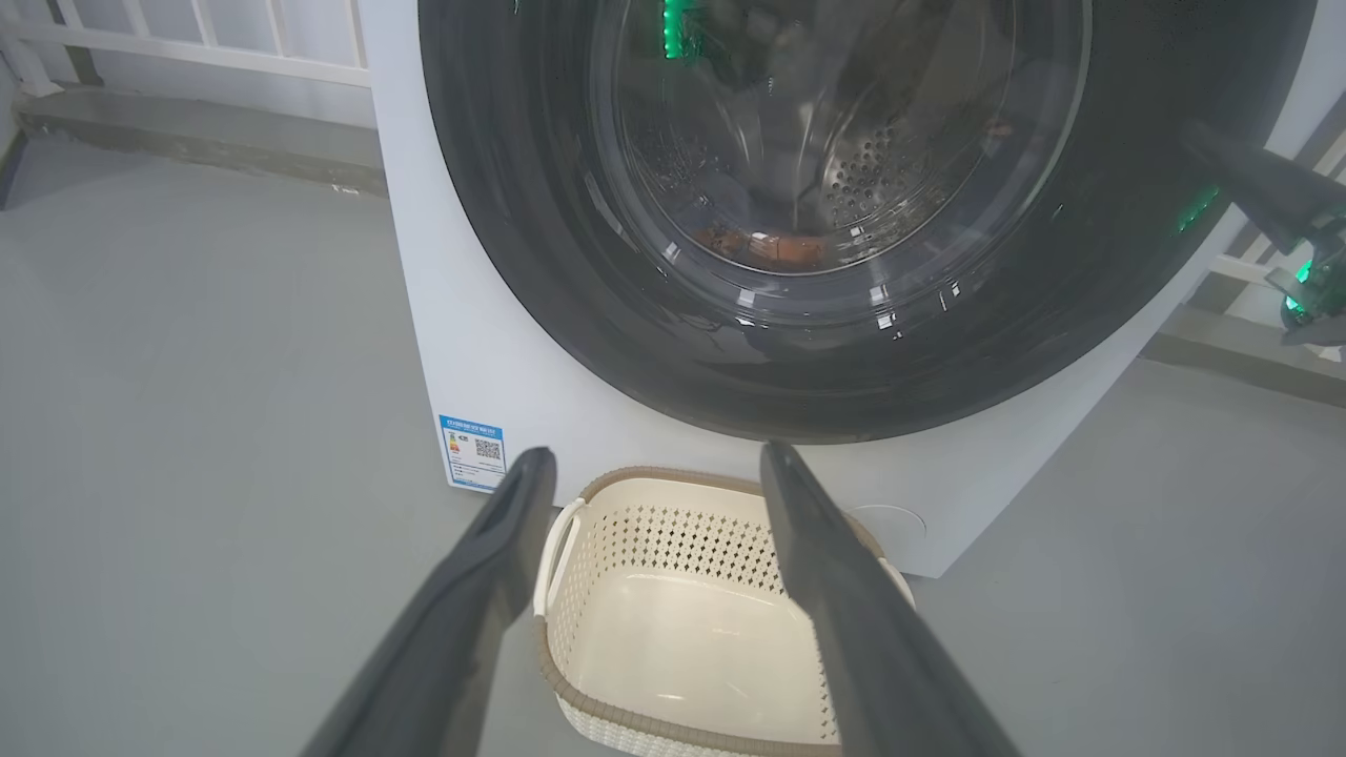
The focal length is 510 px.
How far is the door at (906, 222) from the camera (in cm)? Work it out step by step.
Actual size ~ 43.6 cm
Edges: (470, 222), (1197, 222)
Size in pixels = 1197 - 470 = 727 px
Distance = focal length * actual size / size in pixels = 510 * 43.6 / 727 = 30.6 cm
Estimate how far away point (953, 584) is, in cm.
57.9
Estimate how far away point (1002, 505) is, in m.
0.485
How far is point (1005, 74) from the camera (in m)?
0.296
